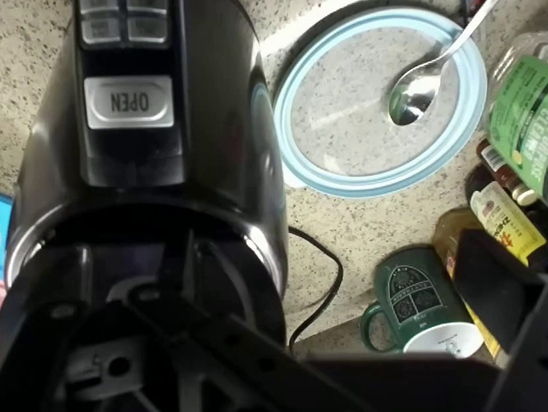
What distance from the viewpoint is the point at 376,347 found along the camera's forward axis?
0.581 m

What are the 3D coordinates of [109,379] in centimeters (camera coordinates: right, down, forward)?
(-3.9, 4.1, 11.2)

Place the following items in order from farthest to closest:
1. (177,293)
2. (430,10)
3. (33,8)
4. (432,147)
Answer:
(432,147), (430,10), (33,8), (177,293)

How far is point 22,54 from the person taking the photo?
0.365m

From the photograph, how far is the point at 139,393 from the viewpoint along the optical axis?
0.372ft

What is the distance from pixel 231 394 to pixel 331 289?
0.547m

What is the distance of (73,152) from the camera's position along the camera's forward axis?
7.62 inches

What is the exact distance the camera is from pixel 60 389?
0.274 feet

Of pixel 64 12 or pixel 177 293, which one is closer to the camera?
pixel 177 293

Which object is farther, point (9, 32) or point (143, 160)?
point (9, 32)

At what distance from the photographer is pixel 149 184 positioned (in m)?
0.181

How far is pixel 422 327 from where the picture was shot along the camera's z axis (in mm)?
516

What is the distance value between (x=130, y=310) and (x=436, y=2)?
14.80 inches

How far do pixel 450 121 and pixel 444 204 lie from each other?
112 millimetres

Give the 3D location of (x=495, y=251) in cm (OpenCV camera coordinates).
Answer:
(6.3, 1.3, 14.5)

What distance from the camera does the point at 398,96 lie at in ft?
1.387

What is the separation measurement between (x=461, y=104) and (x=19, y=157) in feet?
1.321
